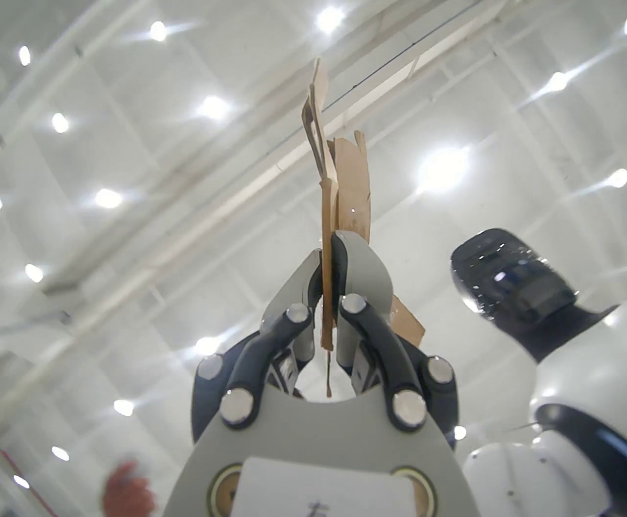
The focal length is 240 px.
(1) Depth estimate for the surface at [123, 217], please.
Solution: 4.21 m
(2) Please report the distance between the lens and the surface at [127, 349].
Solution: 4.71 m
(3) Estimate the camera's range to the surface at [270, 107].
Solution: 3.96 m
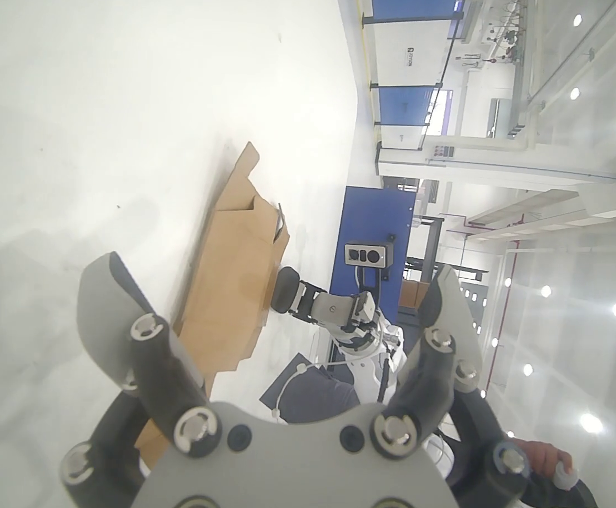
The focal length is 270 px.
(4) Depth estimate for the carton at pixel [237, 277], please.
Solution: 0.23 m
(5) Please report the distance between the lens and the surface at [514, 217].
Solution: 8.88 m
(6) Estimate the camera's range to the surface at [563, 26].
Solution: 4.32 m
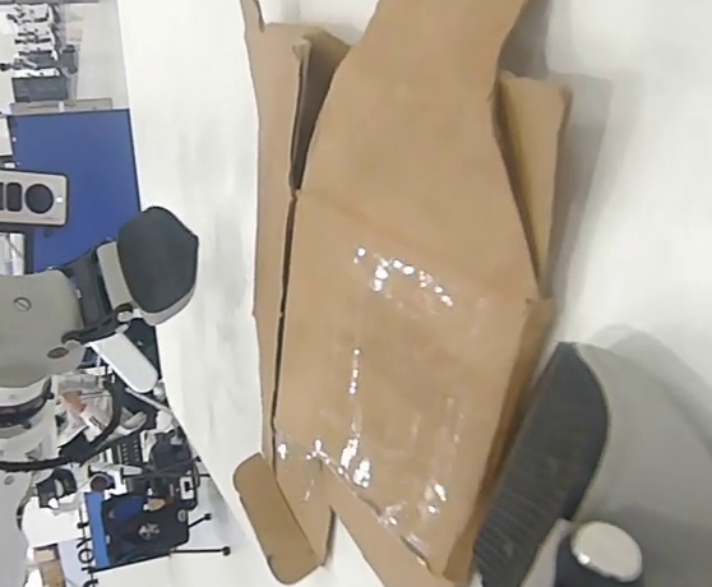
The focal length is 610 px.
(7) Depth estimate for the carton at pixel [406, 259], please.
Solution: 0.16 m
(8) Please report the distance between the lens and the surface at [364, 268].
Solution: 0.17 m
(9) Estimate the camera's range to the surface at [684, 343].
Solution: 0.11 m
